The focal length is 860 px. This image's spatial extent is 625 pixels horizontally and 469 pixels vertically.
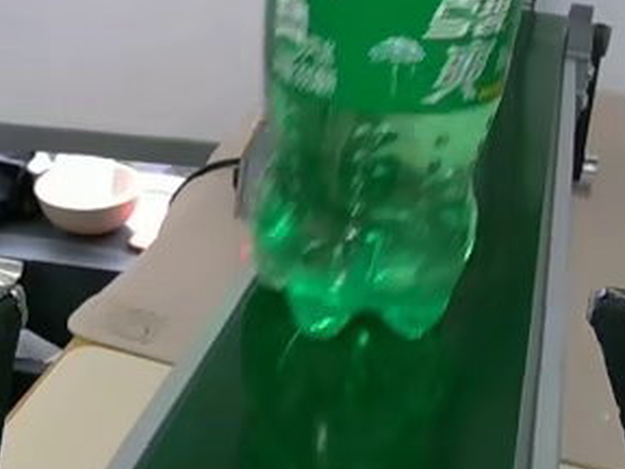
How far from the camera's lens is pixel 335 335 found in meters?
0.217

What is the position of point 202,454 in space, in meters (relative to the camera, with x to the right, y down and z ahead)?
(-0.023, 0.046, 0.177)

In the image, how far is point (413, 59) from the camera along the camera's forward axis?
0.196 metres

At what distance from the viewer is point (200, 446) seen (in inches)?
7.09

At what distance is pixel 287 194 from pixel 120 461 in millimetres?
81

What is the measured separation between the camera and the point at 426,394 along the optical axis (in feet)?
0.655

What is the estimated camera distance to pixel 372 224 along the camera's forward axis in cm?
21.1

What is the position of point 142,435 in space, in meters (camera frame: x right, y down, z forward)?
(-0.037, 0.043, 0.180)

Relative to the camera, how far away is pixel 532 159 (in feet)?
1.051

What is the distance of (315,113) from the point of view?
208mm

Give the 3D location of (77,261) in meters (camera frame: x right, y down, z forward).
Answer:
(-0.251, 0.029, 0.895)

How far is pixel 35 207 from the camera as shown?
0.992 metres

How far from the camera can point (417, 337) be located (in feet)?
0.717

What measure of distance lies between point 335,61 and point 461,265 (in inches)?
2.53
